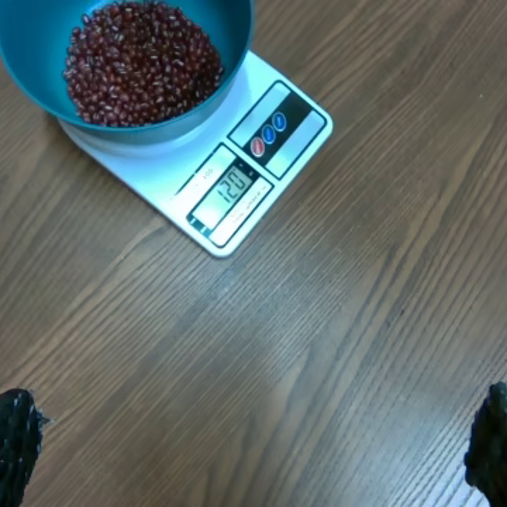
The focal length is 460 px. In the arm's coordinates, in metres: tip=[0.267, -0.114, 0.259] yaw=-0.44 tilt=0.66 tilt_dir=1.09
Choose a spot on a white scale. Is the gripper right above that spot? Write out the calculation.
White scale: pixel (214, 175)
Going straight down, the gripper lands at: (248, 366)
Gap right in the picture ≈ -0.030 m
Gap up in the picture ≈ 0.147 m
Picture right, in the arm's axes = (cos(yaw), sin(yaw)) = (cos(-0.44), sin(-0.44)) = (0.905, -0.426)
Picture up, in the arm's axes = (-sin(yaw), cos(yaw)) = (0.426, 0.905)
Move = gap right × picture right + gap up × picture up = -0.030 × (0.905, -0.426) + 0.147 × (0.426, 0.905) = (0.035, 0.146) m
Target = tip + move = (0.267, -0.114) + (0.035, 0.146) = (0.302, 0.032) m
Length of the move = √(0.035² + 0.146²) = 0.150 m
Lined up (within 0.02 m)? 0.150 ≥ 0.02, so no
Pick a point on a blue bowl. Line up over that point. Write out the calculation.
Blue bowl: pixel (33, 21)
Going straight down, the gripper lands at: (248, 366)
Gap right in the picture ≈ -0.153 m
Gap up in the picture ≈ 0.232 m
Picture right, in the arm's axes = (cos(yaw), sin(yaw)) = (cos(-0.44), sin(-0.44)) = (0.905, -0.426)
Picture up, in the arm's axes = (-sin(yaw), cos(yaw)) = (0.426, 0.905)
Move = gap right × picture right + gap up × picture up = -0.153 × (0.905, -0.426) + 0.232 × (0.426, 0.905) = (-0.040, 0.275) m
Target = tip + move = (0.267, -0.114) + (-0.040, 0.275) = (0.227, 0.161) m
Length of the move = √((-0.040)² + 0.275²) = 0.278 m
Already lined up (within 0.02 m)? 0.278 ≥ 0.02, so no
